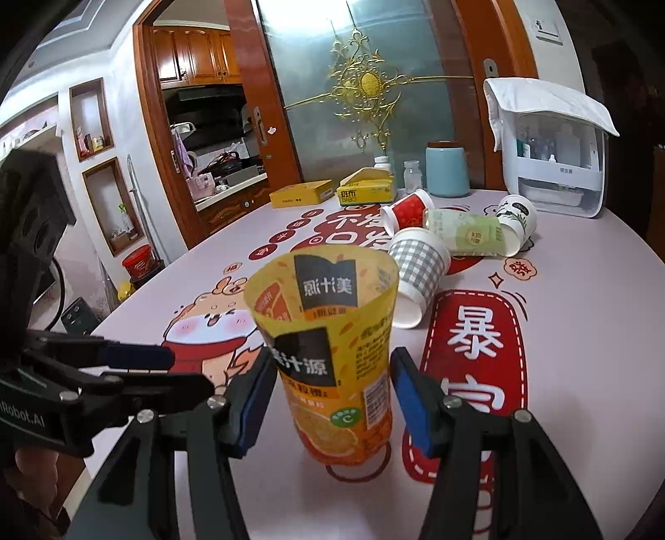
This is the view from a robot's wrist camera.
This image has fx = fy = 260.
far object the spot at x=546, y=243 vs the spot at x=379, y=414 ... The spot at x=546, y=243
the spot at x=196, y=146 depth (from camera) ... 64.5 inches
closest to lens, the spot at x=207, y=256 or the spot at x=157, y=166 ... The spot at x=207, y=256
